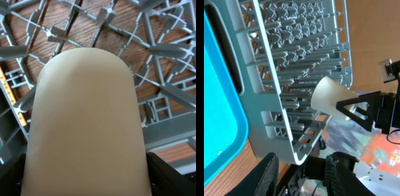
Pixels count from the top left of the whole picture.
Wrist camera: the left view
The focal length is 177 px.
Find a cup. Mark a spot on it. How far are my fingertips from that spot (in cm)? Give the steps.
Where the fingertips would meet: pixel (84, 162), depth: about 9.5 cm
Cup: pixel (86, 120), depth: about 8.0 cm
Ahead = object depth - fingertip depth = 8.0 - 9.5 = -1.5 cm
Right of the fingertips: about 0.1 cm
Down from the fingertips: about -2.5 cm
Straight-line distance = sqrt(ahead^2 + right^2 + down^2) = sqrt((-1.5)^2 + 0.1^2 + (-2.5)^2) = 2.9 cm
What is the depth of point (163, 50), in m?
0.181
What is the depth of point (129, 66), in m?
0.239
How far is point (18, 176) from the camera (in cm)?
8.1
